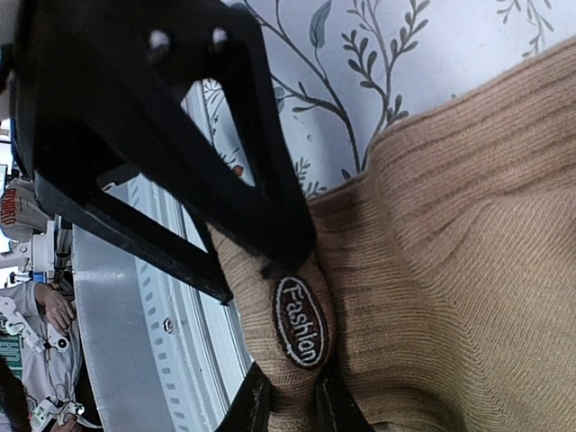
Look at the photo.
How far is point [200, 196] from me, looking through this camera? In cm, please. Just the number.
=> 6.4
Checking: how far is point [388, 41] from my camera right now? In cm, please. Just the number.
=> 9.1
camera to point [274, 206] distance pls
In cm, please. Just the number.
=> 7.6
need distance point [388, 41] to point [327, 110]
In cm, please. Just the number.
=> 3.4
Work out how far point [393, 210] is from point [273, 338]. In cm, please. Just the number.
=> 4.6
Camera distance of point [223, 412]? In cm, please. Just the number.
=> 14.1
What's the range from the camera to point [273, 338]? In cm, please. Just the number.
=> 7.5
